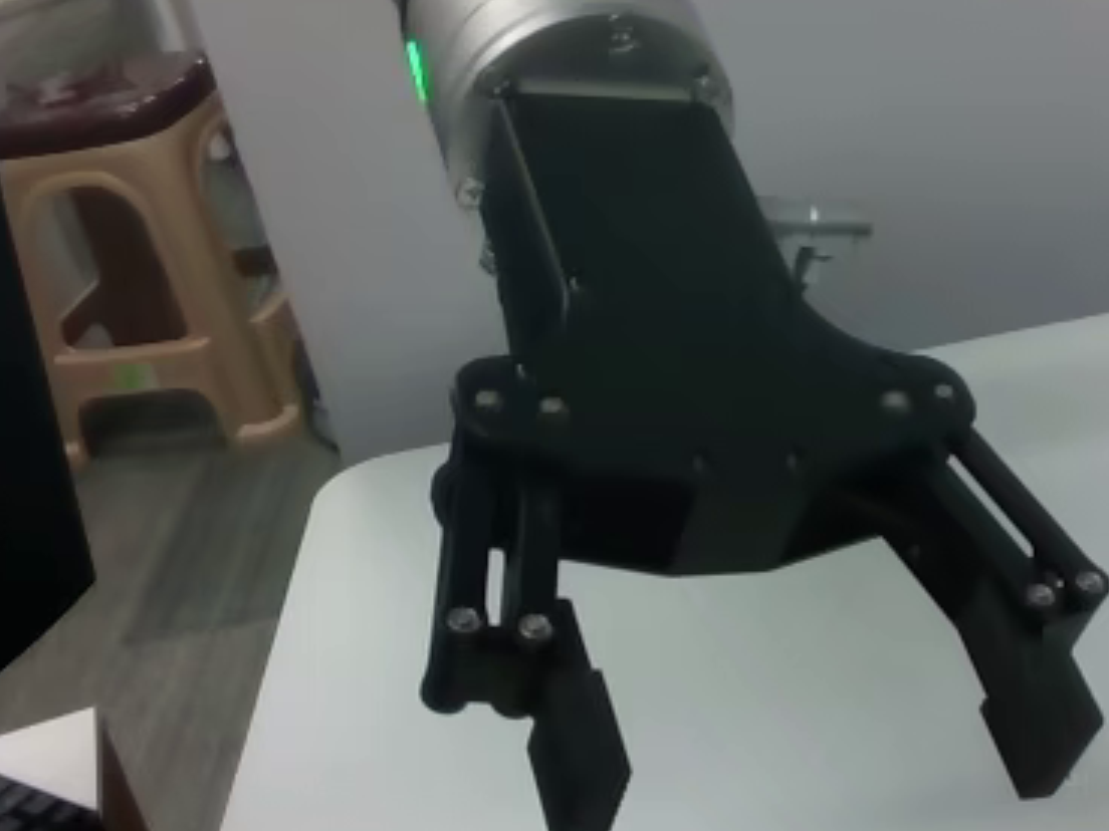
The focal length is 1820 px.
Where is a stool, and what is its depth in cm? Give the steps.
Location: (128, 127)
Edges: (102, 71), (180, 386)
Size in the image = √((180 - 102)² + (386 - 71)²) = 325 px
Physical size ≈ 42.8 cm
Distance from the camera = focal length × physical size / size in the image = 1820 × 42.8 / 325 = 239.7 cm
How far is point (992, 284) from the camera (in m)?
0.793
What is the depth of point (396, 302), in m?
0.780
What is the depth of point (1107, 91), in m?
0.744
